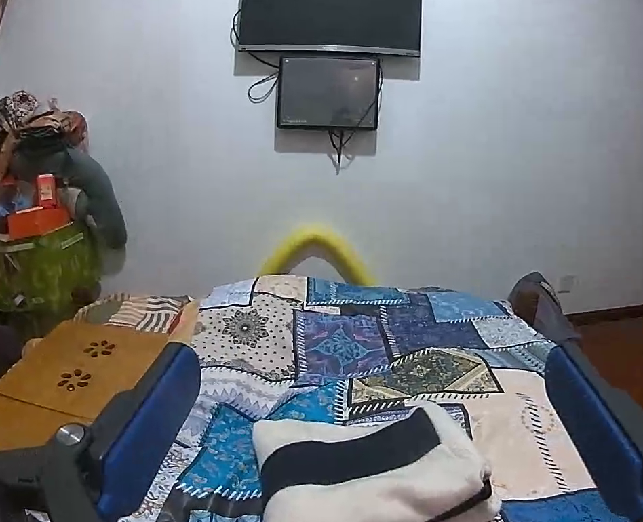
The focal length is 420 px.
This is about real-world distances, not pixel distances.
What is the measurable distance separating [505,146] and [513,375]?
4.429 ft

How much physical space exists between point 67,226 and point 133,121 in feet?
1.713

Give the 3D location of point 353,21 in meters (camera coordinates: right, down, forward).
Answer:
(0.106, -0.934, 1.434)

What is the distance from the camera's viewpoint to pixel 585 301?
193.1 cm

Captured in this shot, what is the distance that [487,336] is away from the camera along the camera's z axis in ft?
2.806

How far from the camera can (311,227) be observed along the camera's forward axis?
1.750 m

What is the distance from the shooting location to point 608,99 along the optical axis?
1603 millimetres

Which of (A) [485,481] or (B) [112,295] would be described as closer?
(A) [485,481]

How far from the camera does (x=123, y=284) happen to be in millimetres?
1793

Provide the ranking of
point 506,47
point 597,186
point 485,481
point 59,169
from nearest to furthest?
1. point 485,481
2. point 59,169
3. point 506,47
4. point 597,186

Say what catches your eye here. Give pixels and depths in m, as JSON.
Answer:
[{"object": "wooden board", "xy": [66, 381], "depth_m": 0.700}, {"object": "green basket", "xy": [32, 272], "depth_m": 1.281}, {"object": "big dark TV", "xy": [330, 1], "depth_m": 1.408}, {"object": "small screen", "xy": [328, 93], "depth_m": 1.514}, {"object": "patchwork bedspread", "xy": [425, 333], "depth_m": 0.895}, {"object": "folded garment", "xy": [371, 483], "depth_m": 0.340}]

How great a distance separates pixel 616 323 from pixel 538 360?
1767 mm

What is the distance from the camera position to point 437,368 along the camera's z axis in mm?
671

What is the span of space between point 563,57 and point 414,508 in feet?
6.554

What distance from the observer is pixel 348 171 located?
168.6cm

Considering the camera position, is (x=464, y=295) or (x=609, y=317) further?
(x=609, y=317)

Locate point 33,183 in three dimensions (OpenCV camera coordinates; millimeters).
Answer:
(-1159, -276, 1349)

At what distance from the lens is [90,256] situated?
1621 mm
